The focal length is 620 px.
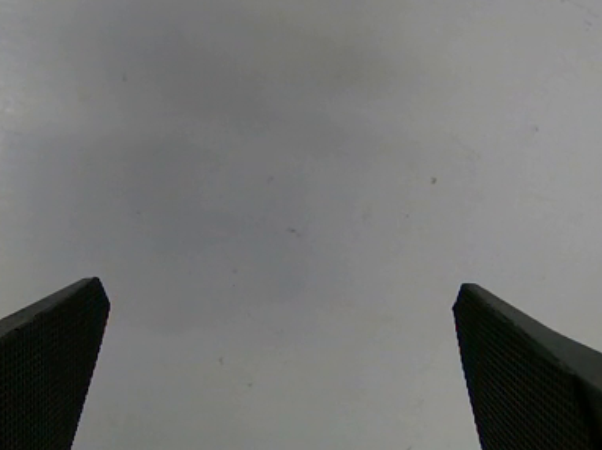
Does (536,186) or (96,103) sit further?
(536,186)

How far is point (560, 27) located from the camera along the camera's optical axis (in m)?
0.305

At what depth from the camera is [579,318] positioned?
15.55 inches

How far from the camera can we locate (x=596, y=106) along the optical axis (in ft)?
1.091

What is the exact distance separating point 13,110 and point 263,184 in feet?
0.355

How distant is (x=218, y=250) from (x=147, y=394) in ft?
0.272

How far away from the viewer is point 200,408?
0.320 m

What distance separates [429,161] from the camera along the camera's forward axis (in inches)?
12.15

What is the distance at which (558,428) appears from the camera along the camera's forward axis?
0.296 ft

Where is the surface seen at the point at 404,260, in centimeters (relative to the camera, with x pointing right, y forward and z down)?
(5.5, 32.8, 1.9)

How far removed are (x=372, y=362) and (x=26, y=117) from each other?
0.219 meters

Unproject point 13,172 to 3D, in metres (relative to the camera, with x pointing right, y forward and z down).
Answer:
(-0.114, 0.244, -0.021)

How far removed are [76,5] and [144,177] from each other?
73 mm

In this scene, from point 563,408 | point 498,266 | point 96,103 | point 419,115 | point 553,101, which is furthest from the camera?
point 498,266

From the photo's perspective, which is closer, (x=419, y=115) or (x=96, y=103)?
(x=96, y=103)

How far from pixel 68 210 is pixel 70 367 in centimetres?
14.3

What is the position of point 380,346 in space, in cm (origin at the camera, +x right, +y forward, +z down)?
(4.5, 34.6, 6.8)

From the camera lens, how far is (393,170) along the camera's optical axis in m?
0.304

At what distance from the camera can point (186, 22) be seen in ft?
0.802

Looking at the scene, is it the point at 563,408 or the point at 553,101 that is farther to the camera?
the point at 553,101

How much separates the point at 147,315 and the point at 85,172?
0.075 metres

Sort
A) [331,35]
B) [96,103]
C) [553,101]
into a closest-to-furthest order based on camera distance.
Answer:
[96,103], [331,35], [553,101]

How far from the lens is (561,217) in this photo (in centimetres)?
35.5
